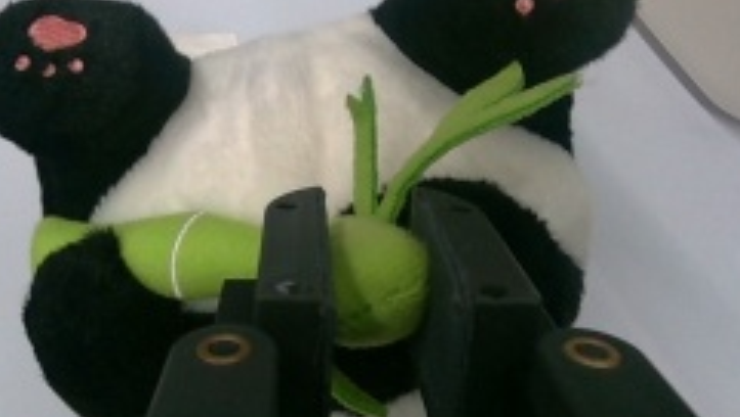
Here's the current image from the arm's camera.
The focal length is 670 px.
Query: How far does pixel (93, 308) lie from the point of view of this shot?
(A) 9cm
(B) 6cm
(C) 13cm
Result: (C) 13cm
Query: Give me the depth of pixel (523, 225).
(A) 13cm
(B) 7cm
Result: (A) 13cm
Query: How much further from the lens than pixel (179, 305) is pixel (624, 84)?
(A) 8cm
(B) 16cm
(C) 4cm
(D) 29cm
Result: (B) 16cm
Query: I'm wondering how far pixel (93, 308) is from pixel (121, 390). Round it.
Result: 2cm
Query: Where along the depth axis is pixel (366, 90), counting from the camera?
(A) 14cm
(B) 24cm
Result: (A) 14cm
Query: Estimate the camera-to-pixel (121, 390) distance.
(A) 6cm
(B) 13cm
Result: (B) 13cm
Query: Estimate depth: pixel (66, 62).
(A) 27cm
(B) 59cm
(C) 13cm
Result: (C) 13cm
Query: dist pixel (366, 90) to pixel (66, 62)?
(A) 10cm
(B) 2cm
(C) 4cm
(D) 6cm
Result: (D) 6cm
